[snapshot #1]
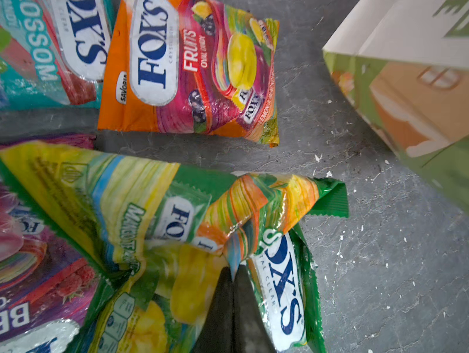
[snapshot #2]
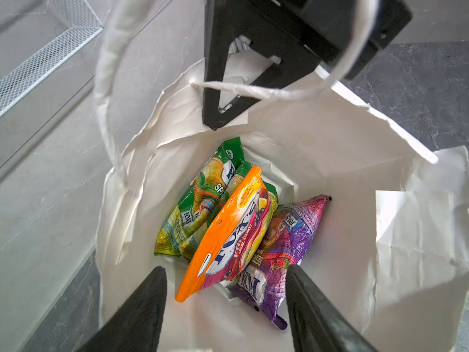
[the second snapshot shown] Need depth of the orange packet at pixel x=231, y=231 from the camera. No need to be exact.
7 in
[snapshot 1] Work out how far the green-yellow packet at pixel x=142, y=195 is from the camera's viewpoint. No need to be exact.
3 in
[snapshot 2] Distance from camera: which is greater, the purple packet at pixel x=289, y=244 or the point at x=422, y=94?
the point at x=422, y=94
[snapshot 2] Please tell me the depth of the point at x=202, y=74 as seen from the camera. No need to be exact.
5 in
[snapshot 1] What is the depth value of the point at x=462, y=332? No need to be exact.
12 in
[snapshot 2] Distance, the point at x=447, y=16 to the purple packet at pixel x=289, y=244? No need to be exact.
24 in
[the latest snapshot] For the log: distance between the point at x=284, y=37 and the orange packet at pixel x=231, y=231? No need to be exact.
6 in
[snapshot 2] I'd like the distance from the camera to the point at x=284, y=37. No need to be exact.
4 in
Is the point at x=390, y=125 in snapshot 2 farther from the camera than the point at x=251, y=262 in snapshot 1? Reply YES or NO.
YES
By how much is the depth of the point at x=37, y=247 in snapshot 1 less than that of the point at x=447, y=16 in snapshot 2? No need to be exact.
12 in
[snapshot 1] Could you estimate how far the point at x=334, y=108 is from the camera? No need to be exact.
10 in
